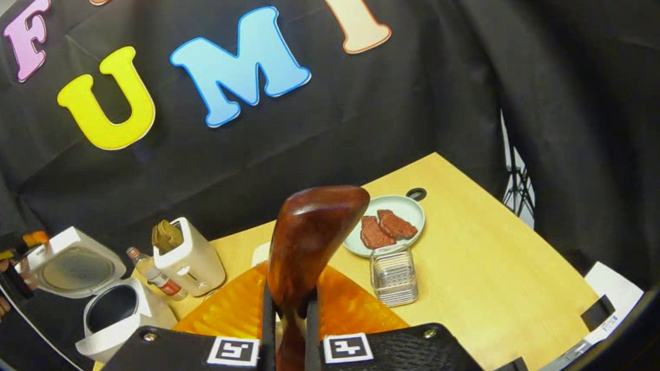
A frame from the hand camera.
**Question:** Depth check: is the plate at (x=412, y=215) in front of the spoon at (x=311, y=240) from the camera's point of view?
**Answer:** No

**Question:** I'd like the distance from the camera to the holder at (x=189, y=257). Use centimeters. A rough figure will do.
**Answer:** 58 cm

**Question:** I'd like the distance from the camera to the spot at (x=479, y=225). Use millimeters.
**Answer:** 542 mm

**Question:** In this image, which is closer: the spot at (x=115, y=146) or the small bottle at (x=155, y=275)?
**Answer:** The small bottle at (x=155, y=275)

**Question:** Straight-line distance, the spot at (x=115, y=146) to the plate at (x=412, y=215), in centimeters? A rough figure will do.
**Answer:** 88 cm

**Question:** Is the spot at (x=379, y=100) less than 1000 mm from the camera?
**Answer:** Yes

